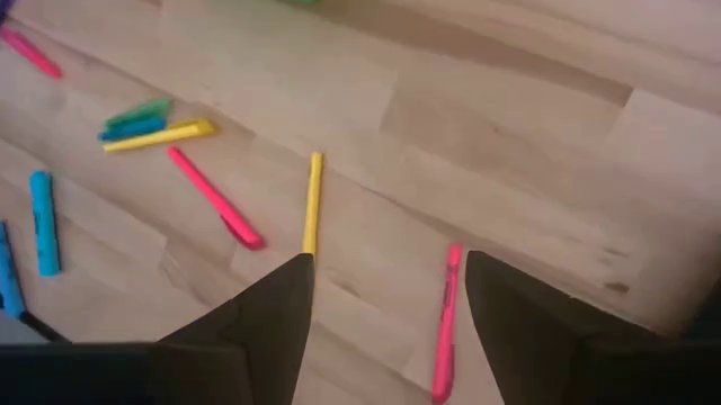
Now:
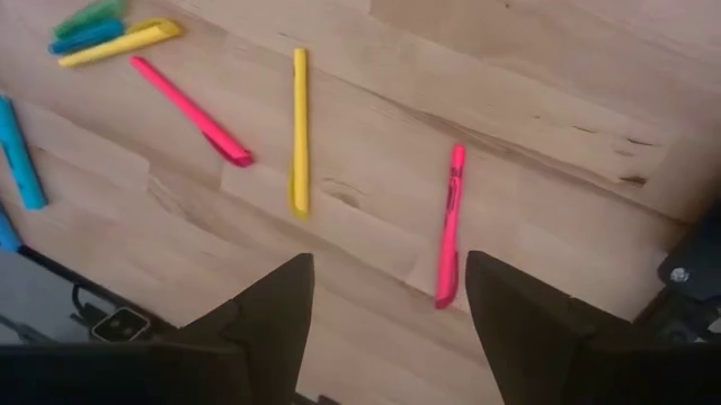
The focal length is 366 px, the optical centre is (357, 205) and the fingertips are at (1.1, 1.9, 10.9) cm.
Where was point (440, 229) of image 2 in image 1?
[437, 325]
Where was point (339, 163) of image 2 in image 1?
[344, 254]
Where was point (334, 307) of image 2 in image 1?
[325, 395]
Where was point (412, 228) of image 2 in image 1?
[410, 322]
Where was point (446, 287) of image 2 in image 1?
[442, 384]
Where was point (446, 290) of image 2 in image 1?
[442, 387]
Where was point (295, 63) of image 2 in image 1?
[312, 163]
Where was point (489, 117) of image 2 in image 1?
[483, 222]
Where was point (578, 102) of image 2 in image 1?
[562, 215]
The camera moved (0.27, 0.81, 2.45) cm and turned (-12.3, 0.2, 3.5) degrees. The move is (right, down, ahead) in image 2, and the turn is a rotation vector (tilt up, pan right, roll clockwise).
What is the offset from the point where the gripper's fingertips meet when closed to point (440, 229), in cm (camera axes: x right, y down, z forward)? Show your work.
Match in image 1: (437, 325)
Lens distortion: small
Corrected for the turn = (437, 325) rotated by (12.3, -0.2, -3.5) degrees = (437, 238)
Parallax in y = 238 − 229 = 9 px, too small to triangulate
Estimated depth ≈ 29.1 cm
Right of the camera = (x − centre x) × depth / focal length = (440 − 357) × 29.1 / 366 = 6.6 cm
Down from the camera = (y − centre y) × depth / focal length = (229 − 205) × 29.1 / 366 = 1.9 cm
Offset = (right, down, depth) − fingertips = (6.6, 1.9, 29.1) − (1.1, 1.9, 10.9) = (5.5, 0.0, 18.2) cm
Between the fingers? no
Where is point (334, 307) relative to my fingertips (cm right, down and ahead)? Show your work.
Match in image 1: (325, 395)
Lens distortion: small
Corrected for the turn = (325, 395) rotated by (12.3, -0.2, -3.5) degrees = (335, 306)
Parallax in x = 335 − 334 = 1 px, too small to triangulate
Estimated depth ≈ 35.1 cm
Right of the camera ≈ -2.3 cm
Down from the camera ≈ 9.9 cm
Offset = (right, down, depth) − fingertips = (-2.3, 9.9, 35.1) − (1.1, 1.9, 10.9) = (-3.4, 8.0, 24.2) cm
Between the fingers? no
